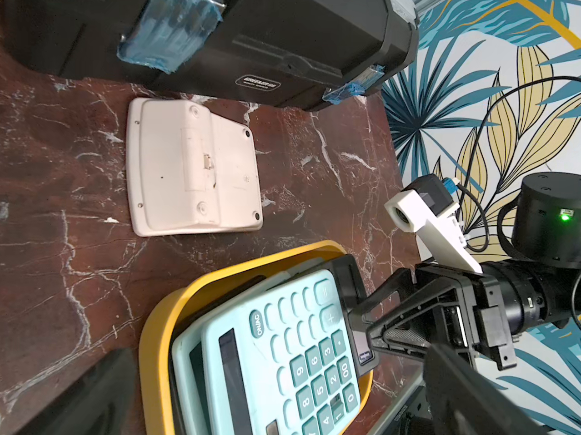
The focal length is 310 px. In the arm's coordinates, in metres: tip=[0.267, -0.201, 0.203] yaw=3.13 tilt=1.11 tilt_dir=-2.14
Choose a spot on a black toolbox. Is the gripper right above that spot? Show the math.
Black toolbox: at (313, 29)
Going straight down, the gripper lands at: (80, 339)
Gap right in the image ≈ 0.084 m
Gap up in the image ≈ 0.227 m
Image right, in the arm's axes = (cos(yaw), sin(yaw)) = (cos(3.13), sin(3.13)) = (-1.000, 0.012)
Image up, in the arm's axes = (-sin(yaw), cos(yaw)) = (-0.012, -1.000)
Move = gap right × image right + gap up × image up = 0.084 × (-1.000, 0.012) + 0.227 × (-0.012, -1.000) = (-0.087, -0.226) m
Target = tip + move = (0.267, -0.201) + (-0.087, -0.226) = (0.180, -0.427) m
Distance to move = √((-0.087)² + (-0.226)²) = 0.242 m
Lined up (within 0.02 m)? 0.242 ≥ 0.02, so no
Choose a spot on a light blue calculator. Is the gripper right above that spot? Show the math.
Light blue calculator: at (283, 394)
Going straight down, the gripper lands at: (80, 339)
Gap right in the image ≈ 0.114 m
Gap up in the image ≈ -0.036 m
Image right, in the arm's axes = (cos(yaw), sin(yaw)) = (cos(3.13), sin(3.13)) = (-1.000, 0.012)
Image up, in the arm's axes = (-sin(yaw), cos(yaw)) = (-0.012, -1.000)
Move = gap right × image right + gap up × image up = 0.114 × (-1.000, 0.012) + (-0.036) × (-0.012, -1.000) = (-0.114, 0.037) m
Target = tip + move = (0.267, -0.201) + (-0.114, 0.037) = (0.153, -0.164) m
Distance to move = √((-0.114)² + 0.037²) = 0.120 m
Lined up (within 0.02 m)? 0.120 ≥ 0.02, so no
